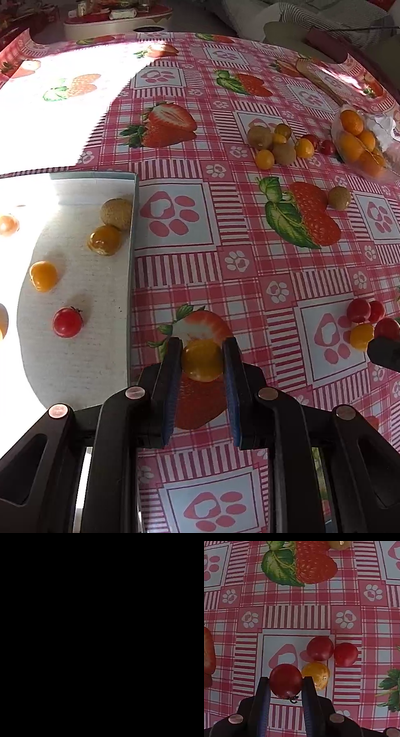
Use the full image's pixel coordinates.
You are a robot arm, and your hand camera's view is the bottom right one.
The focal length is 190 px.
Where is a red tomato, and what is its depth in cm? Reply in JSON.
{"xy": [285, 680], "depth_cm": 11.4}
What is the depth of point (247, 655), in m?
0.19
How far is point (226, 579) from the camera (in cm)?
21.6
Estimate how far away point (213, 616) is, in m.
0.21
